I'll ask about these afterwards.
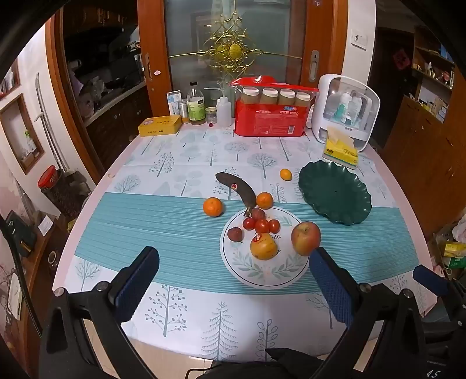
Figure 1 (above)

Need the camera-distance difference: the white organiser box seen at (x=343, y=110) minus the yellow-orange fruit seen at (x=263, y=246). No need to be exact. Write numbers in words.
two hundred thirty-eight millimetres
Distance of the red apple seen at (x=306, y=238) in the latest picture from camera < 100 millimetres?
nope
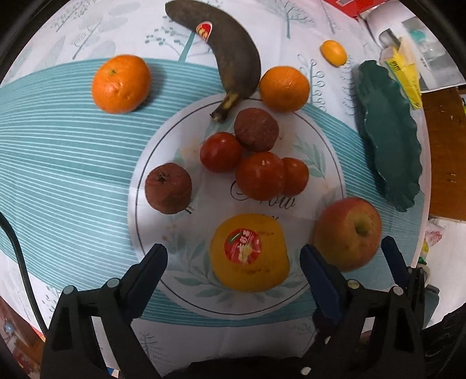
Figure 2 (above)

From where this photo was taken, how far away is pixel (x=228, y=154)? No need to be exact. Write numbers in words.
one hundred eight millimetres
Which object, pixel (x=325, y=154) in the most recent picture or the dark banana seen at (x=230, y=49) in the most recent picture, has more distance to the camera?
pixel (x=325, y=154) in the most recent picture
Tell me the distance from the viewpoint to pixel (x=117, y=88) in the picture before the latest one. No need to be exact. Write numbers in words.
one thousand three hundred twenty millimetres
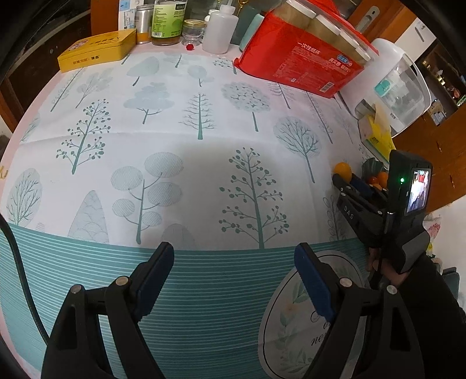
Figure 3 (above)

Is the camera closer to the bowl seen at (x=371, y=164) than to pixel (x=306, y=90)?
yep
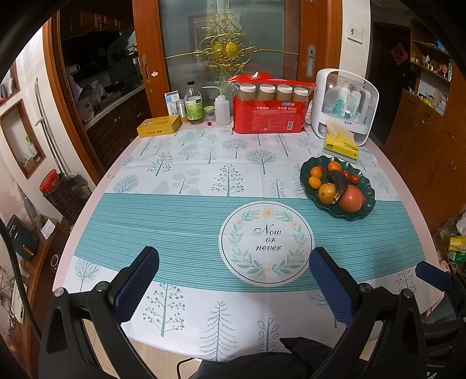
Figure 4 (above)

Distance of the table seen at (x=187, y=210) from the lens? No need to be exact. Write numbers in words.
four hundred twenty millimetres
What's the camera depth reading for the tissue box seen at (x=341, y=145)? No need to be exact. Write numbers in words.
five hundred eighteen millimetres
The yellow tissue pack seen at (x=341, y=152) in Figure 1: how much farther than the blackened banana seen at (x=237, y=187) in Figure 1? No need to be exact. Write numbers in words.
eighty-four millimetres
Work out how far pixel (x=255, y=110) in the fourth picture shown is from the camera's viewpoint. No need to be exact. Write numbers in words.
five hundred sixty-eight millimetres
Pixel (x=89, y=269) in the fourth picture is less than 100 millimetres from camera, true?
nope
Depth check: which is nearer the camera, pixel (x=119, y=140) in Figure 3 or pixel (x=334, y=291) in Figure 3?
pixel (x=334, y=291) in Figure 3
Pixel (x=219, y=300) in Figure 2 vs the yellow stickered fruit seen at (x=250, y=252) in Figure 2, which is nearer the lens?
the yellow stickered fruit seen at (x=250, y=252) in Figure 2
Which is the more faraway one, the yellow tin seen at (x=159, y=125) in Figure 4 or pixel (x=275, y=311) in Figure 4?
the yellow tin seen at (x=159, y=125) in Figure 4
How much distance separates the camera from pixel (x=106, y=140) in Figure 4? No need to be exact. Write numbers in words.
one thousand two hundred fifty-nine millimetres
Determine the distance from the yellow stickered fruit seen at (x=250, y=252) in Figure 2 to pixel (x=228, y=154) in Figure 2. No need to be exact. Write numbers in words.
fifty-nine millimetres
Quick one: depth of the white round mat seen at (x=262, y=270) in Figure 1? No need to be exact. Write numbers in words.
three hundred thirty millimetres
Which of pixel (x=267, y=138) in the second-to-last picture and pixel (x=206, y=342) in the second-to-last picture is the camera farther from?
pixel (x=267, y=138) in the second-to-last picture
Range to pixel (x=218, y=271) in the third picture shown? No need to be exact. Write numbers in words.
one hundred sixty-six millimetres
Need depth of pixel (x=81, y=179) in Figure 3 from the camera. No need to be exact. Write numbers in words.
one hundred fifty-one millimetres
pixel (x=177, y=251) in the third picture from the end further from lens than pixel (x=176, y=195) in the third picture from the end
yep
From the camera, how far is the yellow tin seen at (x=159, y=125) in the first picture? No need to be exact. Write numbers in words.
six hundred sixty-seven millimetres
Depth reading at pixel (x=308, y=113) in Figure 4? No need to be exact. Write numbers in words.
seven hundred thirty-nine millimetres
